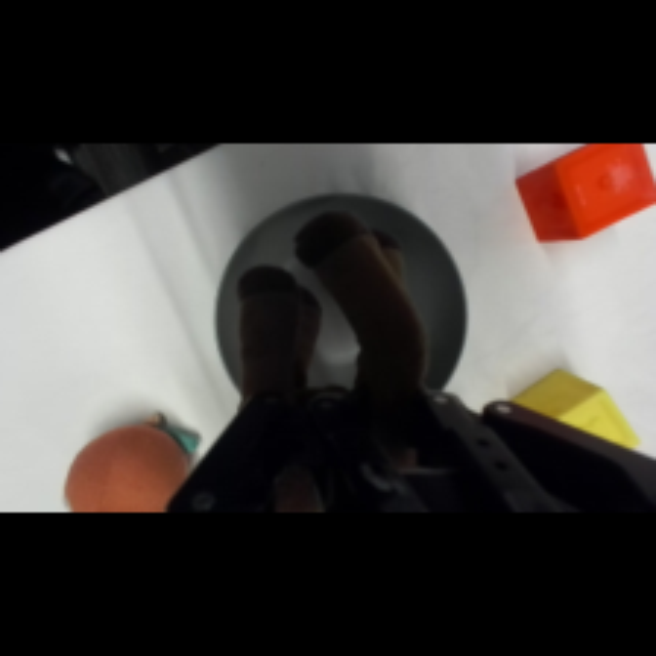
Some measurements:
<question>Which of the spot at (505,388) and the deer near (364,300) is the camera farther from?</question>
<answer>the spot at (505,388)</answer>
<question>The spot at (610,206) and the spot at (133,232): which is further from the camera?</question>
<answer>the spot at (133,232)</answer>
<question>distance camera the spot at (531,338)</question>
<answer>approx. 31.1 cm</answer>
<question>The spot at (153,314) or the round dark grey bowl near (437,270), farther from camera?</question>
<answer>the spot at (153,314)</answer>
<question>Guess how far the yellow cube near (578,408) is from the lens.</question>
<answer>approx. 26.9 cm</answer>
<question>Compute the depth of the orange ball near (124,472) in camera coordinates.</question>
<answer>approx. 27.2 cm</answer>
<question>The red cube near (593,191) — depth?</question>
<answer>approx. 24.1 cm</answer>
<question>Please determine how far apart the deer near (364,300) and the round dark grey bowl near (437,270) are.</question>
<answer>approx. 15.4 cm</answer>
